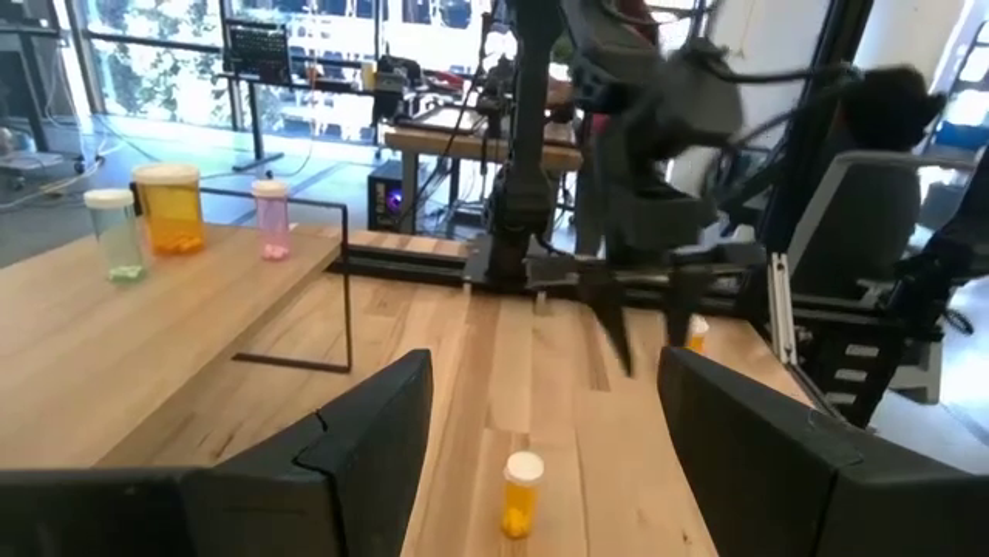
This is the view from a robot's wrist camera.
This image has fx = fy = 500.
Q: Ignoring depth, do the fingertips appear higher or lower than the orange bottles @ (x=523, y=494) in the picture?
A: The fingertips are higher in the picture.
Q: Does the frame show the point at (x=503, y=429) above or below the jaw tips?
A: The point at (x=503, y=429) appears below the jaw tips in the frame.
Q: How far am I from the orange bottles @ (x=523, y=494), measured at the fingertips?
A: The fingertips are 10.7 inches from the orange bottles @ (x=523, y=494).
